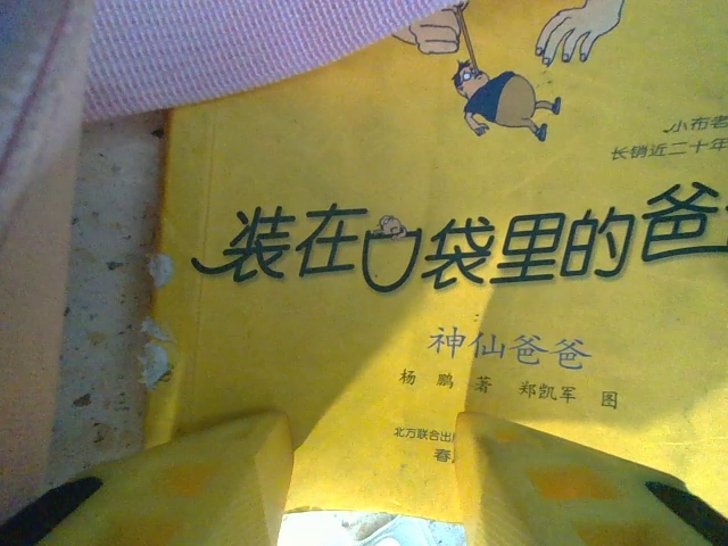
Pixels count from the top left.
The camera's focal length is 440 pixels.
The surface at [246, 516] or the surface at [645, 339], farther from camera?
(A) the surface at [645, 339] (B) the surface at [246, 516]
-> A
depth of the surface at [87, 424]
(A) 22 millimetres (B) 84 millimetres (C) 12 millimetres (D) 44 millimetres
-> B
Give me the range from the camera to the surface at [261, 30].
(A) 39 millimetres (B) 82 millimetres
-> B
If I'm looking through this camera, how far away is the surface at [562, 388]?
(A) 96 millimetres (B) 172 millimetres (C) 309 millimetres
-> A
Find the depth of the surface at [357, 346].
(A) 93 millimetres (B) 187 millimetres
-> A
